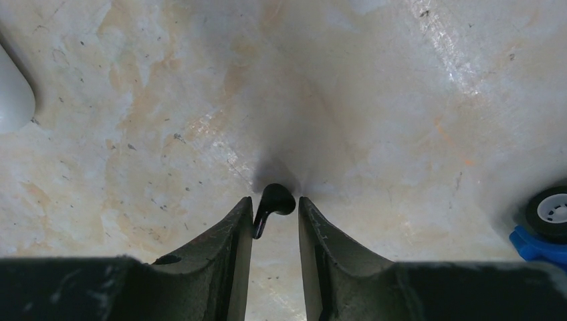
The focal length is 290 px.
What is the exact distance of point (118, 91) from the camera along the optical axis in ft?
0.46

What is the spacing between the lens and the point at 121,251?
20.1 centimetres

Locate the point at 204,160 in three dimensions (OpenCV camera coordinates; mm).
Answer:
(-41, -1, 152)

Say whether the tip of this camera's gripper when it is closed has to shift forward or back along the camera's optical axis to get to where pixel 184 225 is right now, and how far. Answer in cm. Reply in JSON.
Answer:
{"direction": "forward", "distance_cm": 2.9}

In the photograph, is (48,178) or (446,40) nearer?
(446,40)

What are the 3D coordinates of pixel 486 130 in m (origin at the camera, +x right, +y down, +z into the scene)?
(0.086, -0.013, 0.121)

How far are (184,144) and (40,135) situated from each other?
3.43 inches

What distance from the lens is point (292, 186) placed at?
151mm

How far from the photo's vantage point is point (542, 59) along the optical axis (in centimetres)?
10.6

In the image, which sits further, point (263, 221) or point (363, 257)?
point (263, 221)

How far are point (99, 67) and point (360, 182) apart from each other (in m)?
0.14

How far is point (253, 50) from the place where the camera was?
0.12 metres

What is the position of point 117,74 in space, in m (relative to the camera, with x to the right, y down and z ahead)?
(-0.079, -0.042, 0.136)

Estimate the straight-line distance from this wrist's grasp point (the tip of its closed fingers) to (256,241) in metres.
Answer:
0.04

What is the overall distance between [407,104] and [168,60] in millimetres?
106

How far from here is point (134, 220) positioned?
0.18 metres

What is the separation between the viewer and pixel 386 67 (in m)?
0.12

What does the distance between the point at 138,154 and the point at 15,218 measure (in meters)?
0.13

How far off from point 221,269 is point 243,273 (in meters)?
0.04

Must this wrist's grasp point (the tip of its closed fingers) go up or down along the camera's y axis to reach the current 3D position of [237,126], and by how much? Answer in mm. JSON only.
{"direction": "up", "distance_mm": 38}

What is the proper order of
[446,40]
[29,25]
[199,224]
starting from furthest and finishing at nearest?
[199,224]
[29,25]
[446,40]

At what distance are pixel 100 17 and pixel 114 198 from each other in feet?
0.34

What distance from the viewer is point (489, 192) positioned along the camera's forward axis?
0.444ft

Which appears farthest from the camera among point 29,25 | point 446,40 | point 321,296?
point 29,25

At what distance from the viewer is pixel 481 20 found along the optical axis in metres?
0.10

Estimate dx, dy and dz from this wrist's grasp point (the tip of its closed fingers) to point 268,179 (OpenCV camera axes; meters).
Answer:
(-0.004, -0.012, 0.002)

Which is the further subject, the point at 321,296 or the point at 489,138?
the point at 489,138
